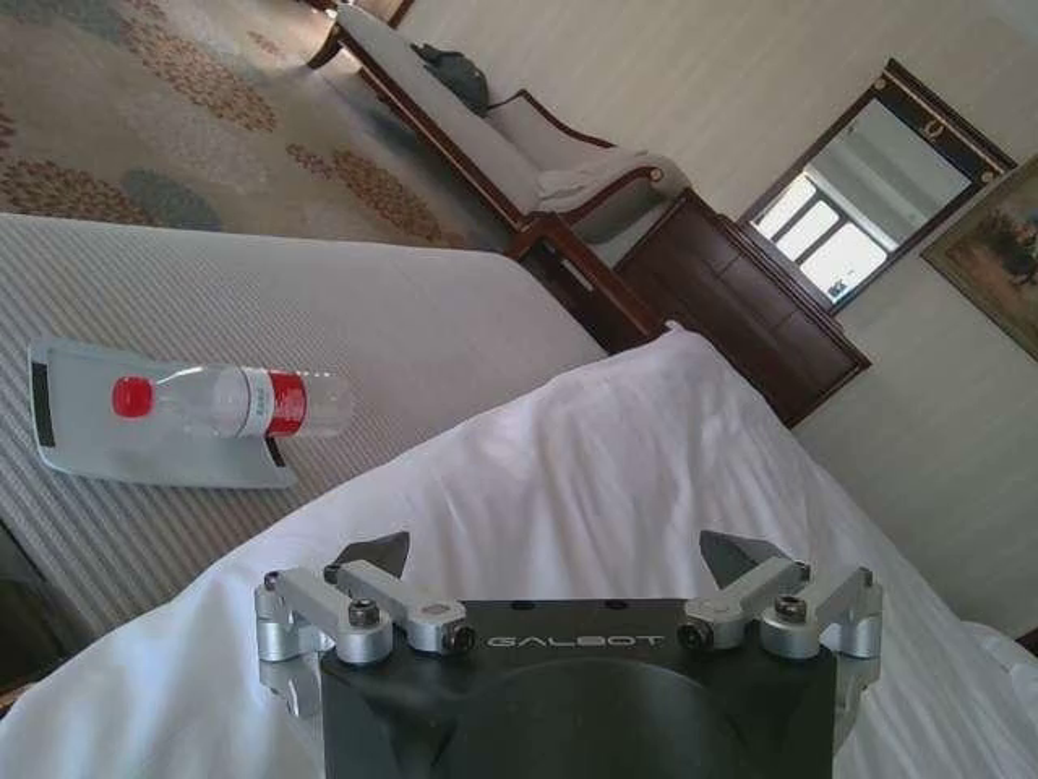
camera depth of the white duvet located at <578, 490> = 57.0 cm
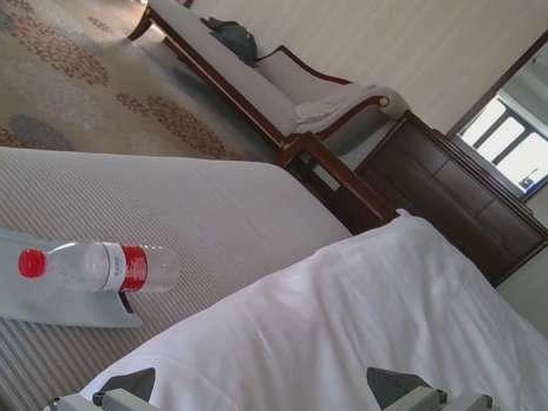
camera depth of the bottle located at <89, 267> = 55.2 cm
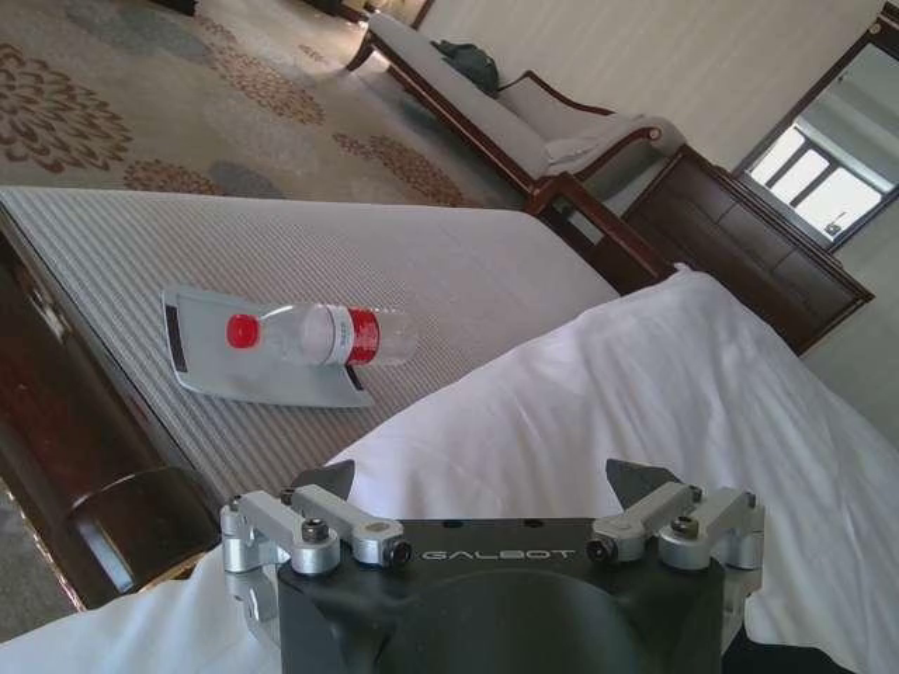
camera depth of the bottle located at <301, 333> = 54.1 cm
